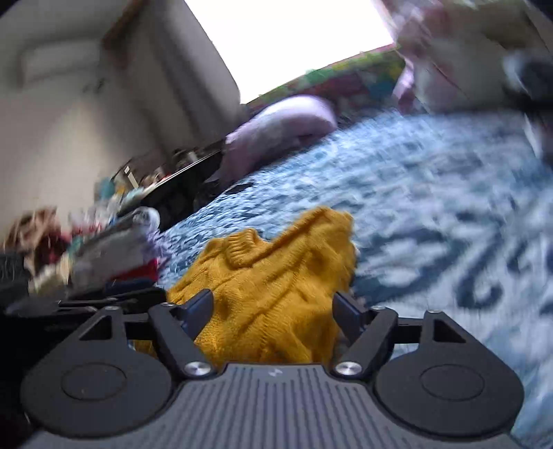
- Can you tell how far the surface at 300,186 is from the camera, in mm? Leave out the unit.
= 626
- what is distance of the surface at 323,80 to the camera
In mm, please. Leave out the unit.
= 1468
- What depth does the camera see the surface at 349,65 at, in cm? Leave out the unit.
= 134
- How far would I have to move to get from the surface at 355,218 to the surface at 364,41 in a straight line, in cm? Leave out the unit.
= 165
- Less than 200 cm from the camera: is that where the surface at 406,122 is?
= yes
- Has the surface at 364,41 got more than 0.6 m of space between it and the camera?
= yes
